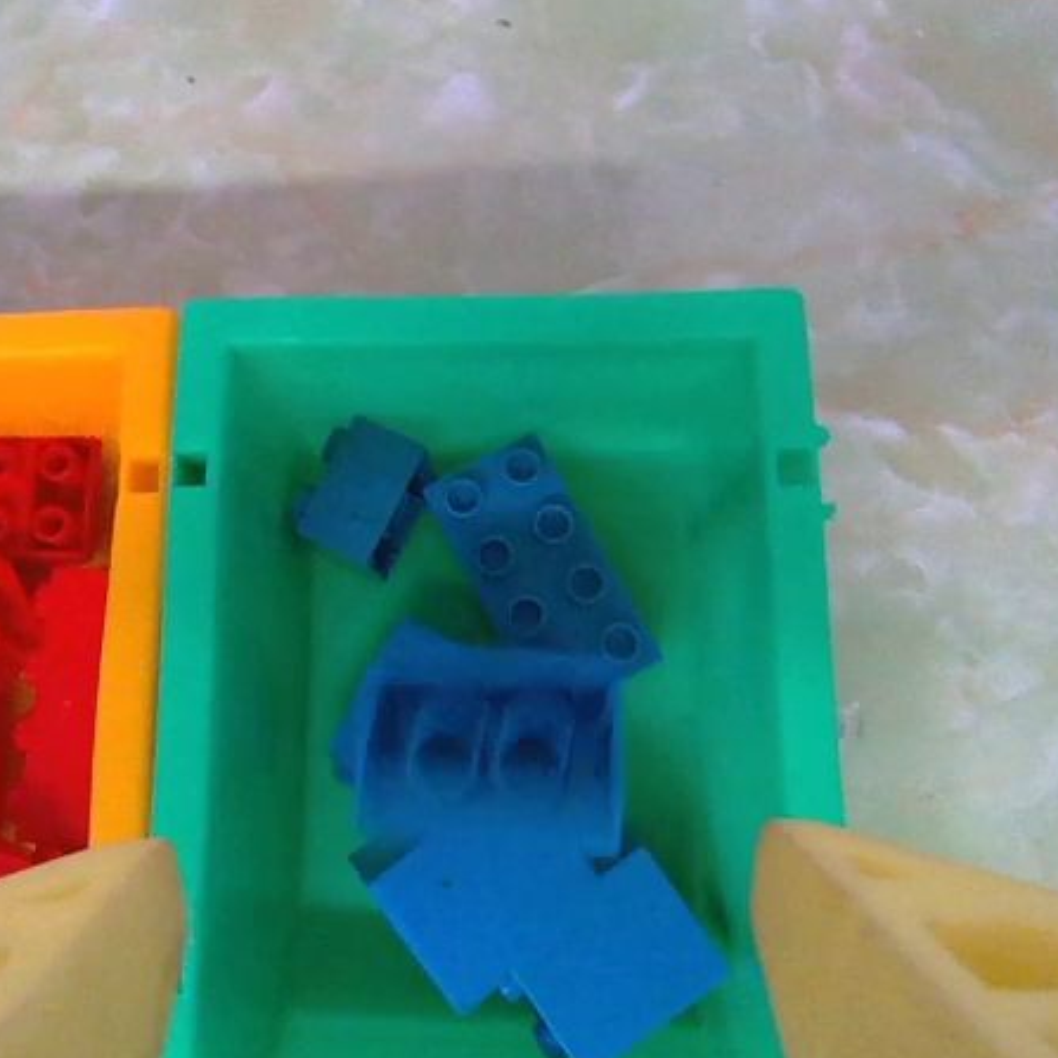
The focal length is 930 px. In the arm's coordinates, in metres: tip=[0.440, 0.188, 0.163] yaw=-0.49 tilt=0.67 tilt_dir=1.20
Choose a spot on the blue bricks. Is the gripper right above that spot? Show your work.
Blue bricks: at (491, 737)
Going straight down, the gripper lands at: (515, 796)
Error right in the image ≈ -0.004 m
Error up in the image ≈ 0.012 m
Image right, in the arm's axes = (cos(yaw), sin(yaw)) = (cos(-0.49), sin(-0.49)) = (0.882, -0.471)
Image up, in the arm's axes = (-sin(yaw), cos(yaw)) = (0.471, 0.882)
Move = error right × image right + error up × image up = -0.004 × (0.882, -0.471) + 0.012 × (0.471, 0.882) = (0.002, 0.012) m
New position = tip + move = (0.440, 0.188) + (0.002, 0.012) = (0.442, 0.200) m
Distance to move = √(0.002² + 0.012²) = 0.012 m
Lined up (within 0.02 m)? 0.012 < 0.02, so yes
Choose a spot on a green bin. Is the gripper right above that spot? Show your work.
Green bin: at (491, 320)
Going straight down, the gripper lands at: (515, 796)
Error right in the image ≈ 0.001 m
Error up in the image ≈ 0.090 m
Image right, in the arm's axes = (cos(yaw), sin(yaw)) = (cos(-0.49), sin(-0.49)) = (0.882, -0.471)
Image up, in the arm's axes = (-sin(yaw), cos(yaw)) = (0.471, 0.882)
Move = error right × image right + error up × image up = 0.001 × (0.882, -0.471) + 0.090 × (0.471, 0.882) = (0.043, 0.079) m
New position = tip + move = (0.440, 0.188) + (0.043, 0.079) = (0.483, 0.267) m
Distance to move = √(0.043² + 0.079²) = 0.090 m
Lined up (within 0.02 m)? 0.090 ≥ 0.02, so no
